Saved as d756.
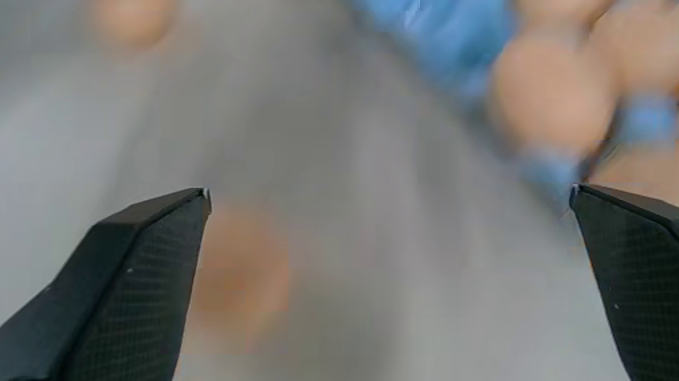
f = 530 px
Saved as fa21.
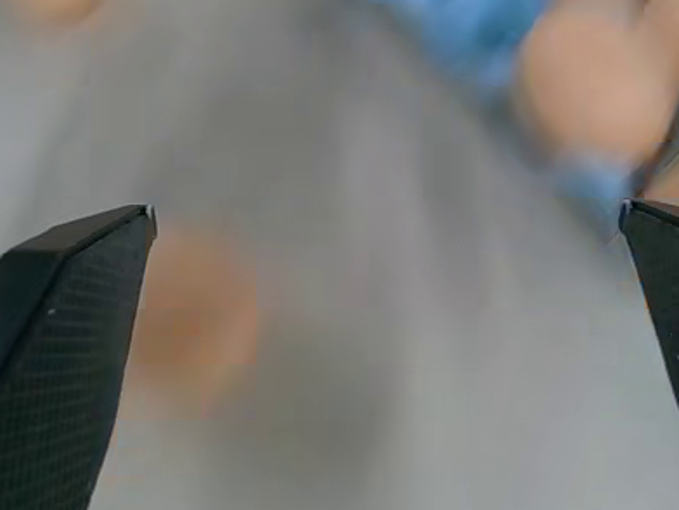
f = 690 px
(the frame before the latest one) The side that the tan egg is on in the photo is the right.
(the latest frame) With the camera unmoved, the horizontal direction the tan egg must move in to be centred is left.
